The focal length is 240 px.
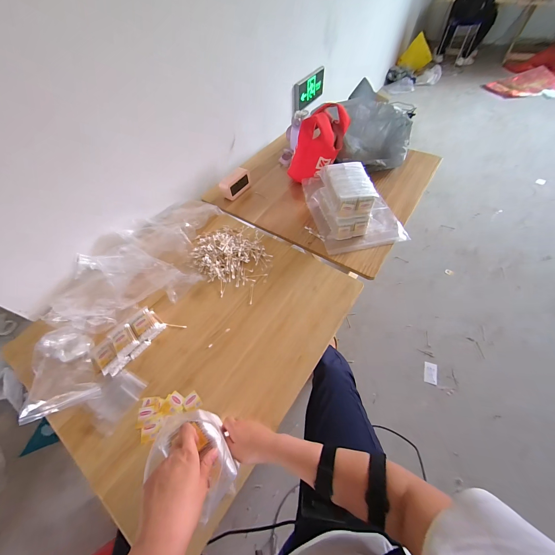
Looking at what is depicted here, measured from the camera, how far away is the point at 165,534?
0.873ft

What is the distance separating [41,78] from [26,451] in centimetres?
139.0

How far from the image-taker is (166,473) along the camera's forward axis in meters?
0.313

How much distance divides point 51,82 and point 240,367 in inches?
36.69

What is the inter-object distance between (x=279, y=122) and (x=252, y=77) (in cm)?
25.8

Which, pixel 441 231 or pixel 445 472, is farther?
pixel 441 231

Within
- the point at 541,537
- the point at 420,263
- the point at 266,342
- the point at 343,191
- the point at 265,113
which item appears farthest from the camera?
the point at 420,263

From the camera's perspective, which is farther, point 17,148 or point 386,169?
point 386,169

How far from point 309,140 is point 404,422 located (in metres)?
1.258

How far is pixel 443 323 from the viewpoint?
4.144 ft

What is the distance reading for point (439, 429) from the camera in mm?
1035

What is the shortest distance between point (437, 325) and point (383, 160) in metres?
0.875

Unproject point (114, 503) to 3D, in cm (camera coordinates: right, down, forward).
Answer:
(-34.7, 48.1, 51.5)

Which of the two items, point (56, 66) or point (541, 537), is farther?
point (56, 66)

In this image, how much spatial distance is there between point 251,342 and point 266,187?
0.687 metres

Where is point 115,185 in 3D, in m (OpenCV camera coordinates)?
(-0.573, -0.326, 0.857)

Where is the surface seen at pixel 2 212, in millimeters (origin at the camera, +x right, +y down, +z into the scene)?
(-749, -176, 659)

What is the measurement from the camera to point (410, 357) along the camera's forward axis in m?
1.170

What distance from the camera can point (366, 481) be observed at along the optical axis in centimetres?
33.2

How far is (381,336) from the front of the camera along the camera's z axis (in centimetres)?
125.2

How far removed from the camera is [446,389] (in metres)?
1.071

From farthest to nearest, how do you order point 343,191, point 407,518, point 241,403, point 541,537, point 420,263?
1. point 420,263
2. point 343,191
3. point 241,403
4. point 407,518
5. point 541,537

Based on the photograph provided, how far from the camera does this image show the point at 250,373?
0.608 metres
